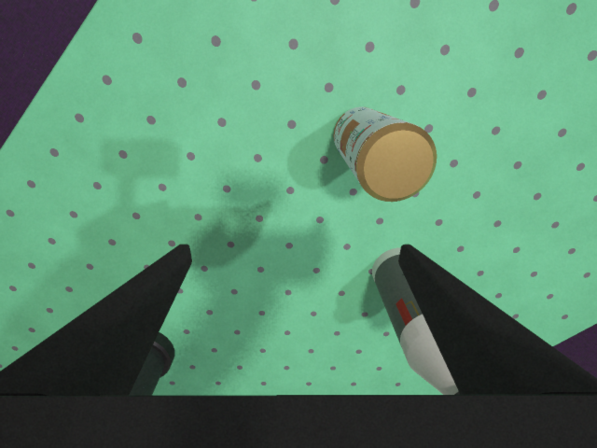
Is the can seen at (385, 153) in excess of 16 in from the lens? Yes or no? No.
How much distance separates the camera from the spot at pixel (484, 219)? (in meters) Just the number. 0.364
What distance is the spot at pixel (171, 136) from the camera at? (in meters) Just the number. 0.317
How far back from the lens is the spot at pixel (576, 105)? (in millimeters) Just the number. 310
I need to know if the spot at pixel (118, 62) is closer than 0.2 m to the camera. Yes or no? No.
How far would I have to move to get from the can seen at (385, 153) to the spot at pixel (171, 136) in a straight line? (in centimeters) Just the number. 23.0
